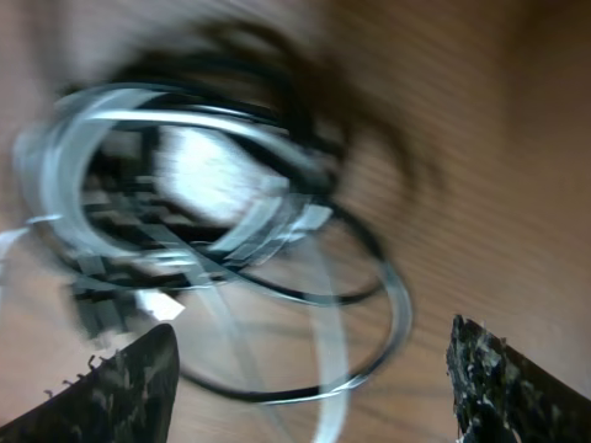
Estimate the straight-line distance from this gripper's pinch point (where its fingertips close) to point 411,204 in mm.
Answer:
79

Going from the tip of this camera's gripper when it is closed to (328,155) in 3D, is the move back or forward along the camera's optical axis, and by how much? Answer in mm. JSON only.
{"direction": "forward", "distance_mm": 45}

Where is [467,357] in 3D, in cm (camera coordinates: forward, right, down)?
(8.4, 3.7, 2.9)

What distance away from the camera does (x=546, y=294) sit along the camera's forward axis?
0.559 feet

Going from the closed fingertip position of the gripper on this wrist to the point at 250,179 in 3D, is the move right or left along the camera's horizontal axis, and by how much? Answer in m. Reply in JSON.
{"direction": "left", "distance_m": 0.019}

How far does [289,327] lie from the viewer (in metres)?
0.194

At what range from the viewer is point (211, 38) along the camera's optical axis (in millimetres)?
120

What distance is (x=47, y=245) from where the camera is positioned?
0.173 metres

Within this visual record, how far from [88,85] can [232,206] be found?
2.46 inches

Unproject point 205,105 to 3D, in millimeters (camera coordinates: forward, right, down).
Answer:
(131, -30, -38)

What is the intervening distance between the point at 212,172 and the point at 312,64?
2.08 inches

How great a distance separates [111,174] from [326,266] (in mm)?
92

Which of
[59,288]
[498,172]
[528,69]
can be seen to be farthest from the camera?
[59,288]

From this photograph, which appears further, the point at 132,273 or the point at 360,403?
the point at 360,403

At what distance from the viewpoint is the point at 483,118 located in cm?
12.7

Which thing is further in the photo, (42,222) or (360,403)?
(360,403)

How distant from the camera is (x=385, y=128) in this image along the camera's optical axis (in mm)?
132

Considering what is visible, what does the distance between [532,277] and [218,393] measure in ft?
0.578

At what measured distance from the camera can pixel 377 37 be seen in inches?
4.55

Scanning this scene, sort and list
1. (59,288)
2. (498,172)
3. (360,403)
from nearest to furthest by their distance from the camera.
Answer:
(498,172) → (59,288) → (360,403)

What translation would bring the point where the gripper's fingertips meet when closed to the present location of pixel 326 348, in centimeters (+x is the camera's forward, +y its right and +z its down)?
(10.7, 1.4, 3.0)

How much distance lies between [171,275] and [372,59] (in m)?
0.122

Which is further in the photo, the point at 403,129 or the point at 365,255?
the point at 365,255

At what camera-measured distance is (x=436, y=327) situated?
0.615ft

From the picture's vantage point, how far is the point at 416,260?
0.539 feet

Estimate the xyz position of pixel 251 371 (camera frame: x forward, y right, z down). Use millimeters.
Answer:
(217, -24, 81)
